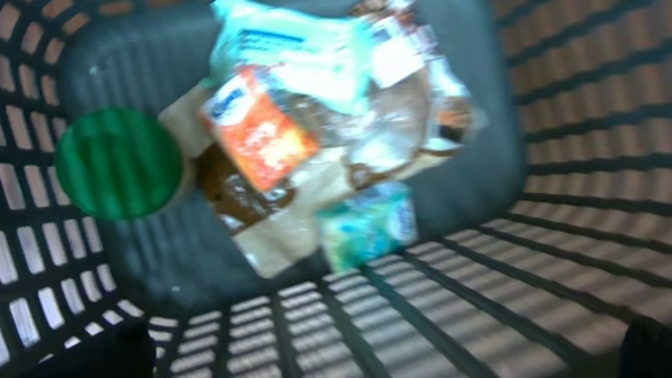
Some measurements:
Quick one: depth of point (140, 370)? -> Close to 93 millimetres.
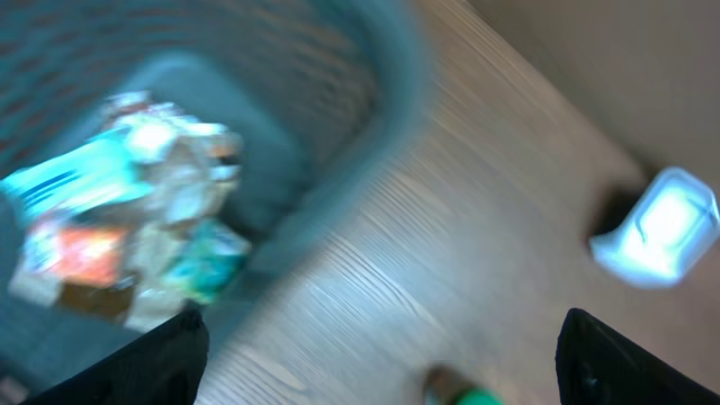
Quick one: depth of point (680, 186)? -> Close to 455 millimetres.
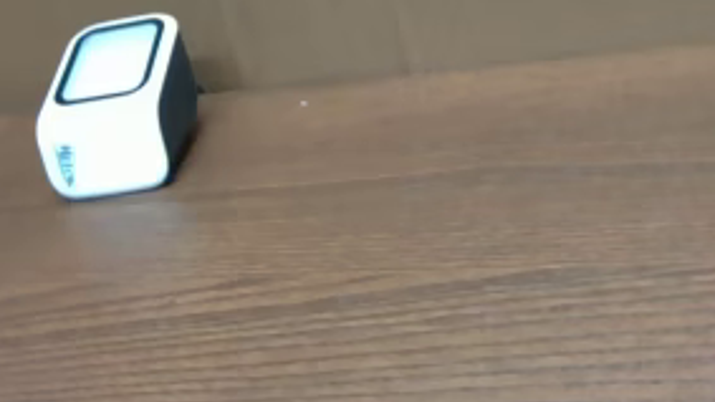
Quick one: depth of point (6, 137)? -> Close to 728 millimetres.
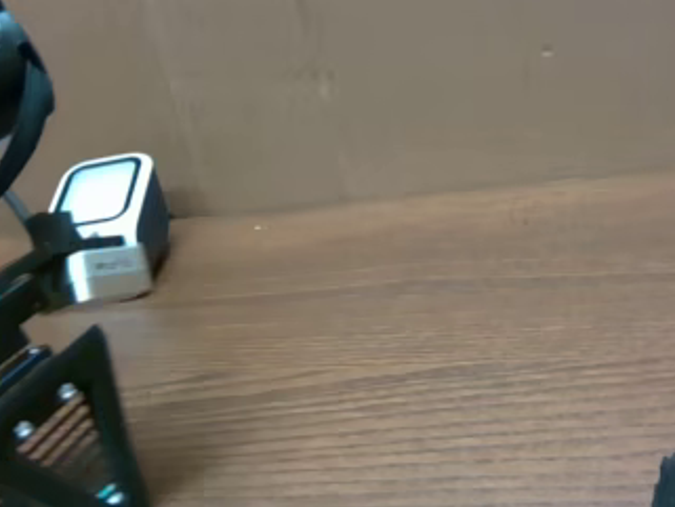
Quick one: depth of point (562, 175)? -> Close to 610 millimetres.
